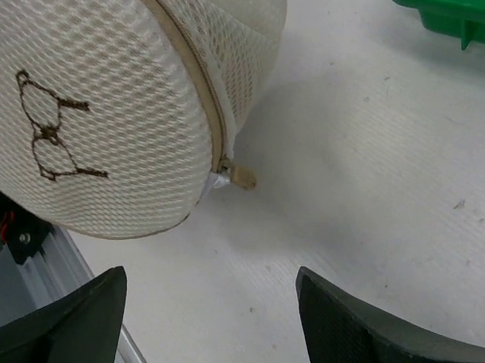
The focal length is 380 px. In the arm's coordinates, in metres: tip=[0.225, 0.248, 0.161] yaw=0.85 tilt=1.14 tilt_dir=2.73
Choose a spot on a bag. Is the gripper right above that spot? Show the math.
Bag: pixel (98, 97)
Going straight down, the gripper lands at: (326, 274)
Gap right in the picture: about -0.029 m
Gap up in the picture: about 0.065 m
Picture right, in the arm's axes = (cos(yaw), sin(yaw)) = (cos(0.85), sin(0.85)) = (0.660, 0.751)
Picture up, in the arm's axes = (-sin(yaw), cos(yaw)) = (-0.751, 0.660)
Move = gap right * picture right + gap up * picture up = -0.029 * (0.660, 0.751) + 0.065 * (-0.751, 0.660) = (-0.068, 0.021) m
New position = tip + move = (0.225, 0.248) + (-0.068, 0.021) = (0.157, 0.269) m
Length of the move = sqrt((-0.068)^2 + 0.021^2) = 0.071 m
Lined up (within 0.02 m)? 0.071 >= 0.02, so no
